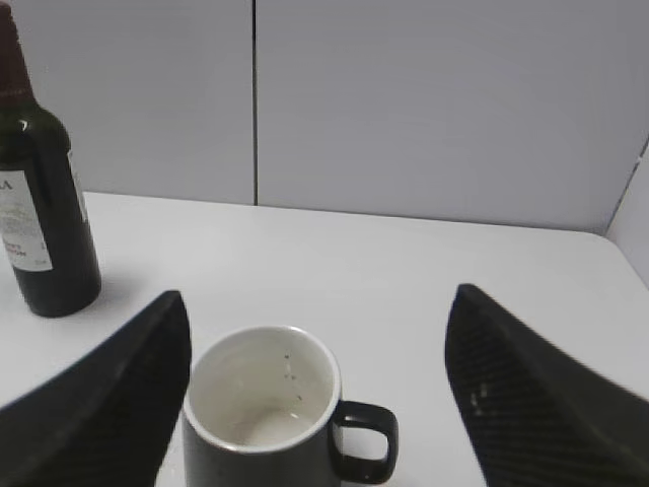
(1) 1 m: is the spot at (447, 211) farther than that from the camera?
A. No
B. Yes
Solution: A. No
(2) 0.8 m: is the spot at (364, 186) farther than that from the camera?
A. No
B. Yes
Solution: A. No
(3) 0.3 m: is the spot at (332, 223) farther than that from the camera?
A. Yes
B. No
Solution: A. Yes
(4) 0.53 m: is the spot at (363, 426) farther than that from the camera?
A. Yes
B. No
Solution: B. No
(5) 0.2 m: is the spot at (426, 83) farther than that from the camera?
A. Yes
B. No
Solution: A. Yes
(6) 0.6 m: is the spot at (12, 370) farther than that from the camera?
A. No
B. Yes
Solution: A. No
